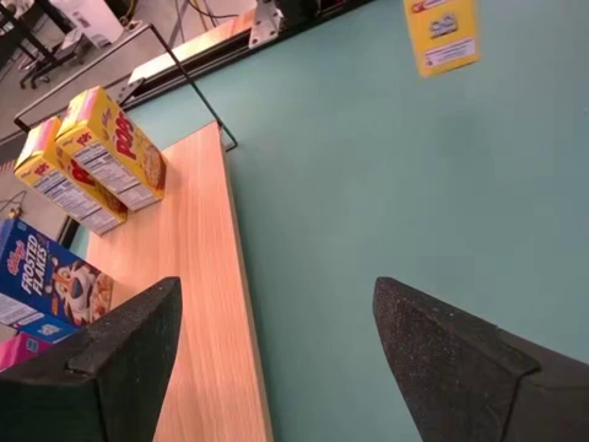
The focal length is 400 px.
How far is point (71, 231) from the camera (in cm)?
59.4
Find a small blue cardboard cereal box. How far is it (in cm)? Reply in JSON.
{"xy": [33, 287], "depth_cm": 32.2}
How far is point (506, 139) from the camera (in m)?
0.329
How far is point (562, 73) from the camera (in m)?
0.337
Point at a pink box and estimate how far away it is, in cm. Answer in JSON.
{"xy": [9, 354], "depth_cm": 22.9}
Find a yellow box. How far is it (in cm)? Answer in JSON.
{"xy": [52, 173], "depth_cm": 40.0}
